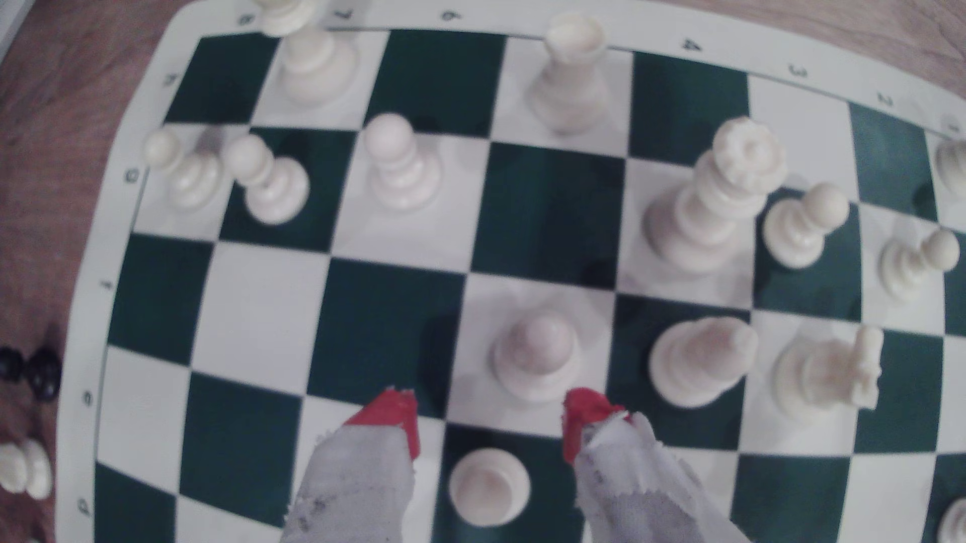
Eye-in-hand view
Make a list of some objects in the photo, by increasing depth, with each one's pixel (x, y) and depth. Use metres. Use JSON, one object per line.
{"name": "white chess pawn", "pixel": [692, 363], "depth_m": 0.126}
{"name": "white chess pawn", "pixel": [811, 378], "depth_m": 0.130}
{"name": "white chess pawn", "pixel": [487, 487], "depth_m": 0.134}
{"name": "white chess pawn", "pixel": [538, 359], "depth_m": 0.135}
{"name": "white chess knight", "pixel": [692, 226], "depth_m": 0.142}
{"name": "black chess piece", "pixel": [42, 372], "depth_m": 0.144}
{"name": "white chess pawn", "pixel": [903, 269], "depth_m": 0.144}
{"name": "white chess pawn", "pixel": [795, 231], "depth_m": 0.147}
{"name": "white chess pawn", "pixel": [404, 177], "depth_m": 0.152}
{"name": "white chess pawn", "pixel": [570, 95], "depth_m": 0.152}
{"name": "green white chessboard", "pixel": [210, 350], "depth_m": 0.153}
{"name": "white chess pawn", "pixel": [277, 189], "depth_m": 0.154}
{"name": "white chess pawn", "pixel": [192, 179], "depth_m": 0.157}
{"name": "white chess pawn", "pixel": [318, 65], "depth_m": 0.159}

